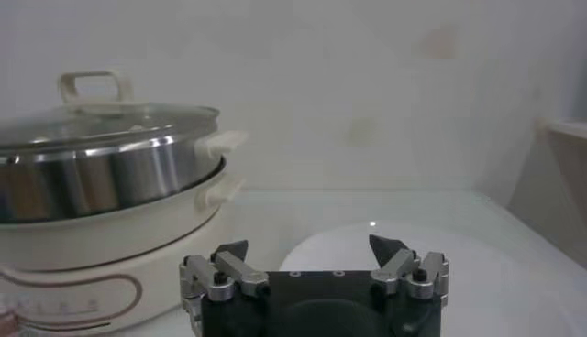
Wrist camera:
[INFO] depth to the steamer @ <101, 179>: 0.28 m.
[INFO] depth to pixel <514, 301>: 0.35 m.
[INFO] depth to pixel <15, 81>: 0.71 m.
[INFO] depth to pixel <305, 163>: 0.72 m.
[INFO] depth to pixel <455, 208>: 0.62 m.
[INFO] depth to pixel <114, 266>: 0.31 m.
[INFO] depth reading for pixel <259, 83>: 0.67 m.
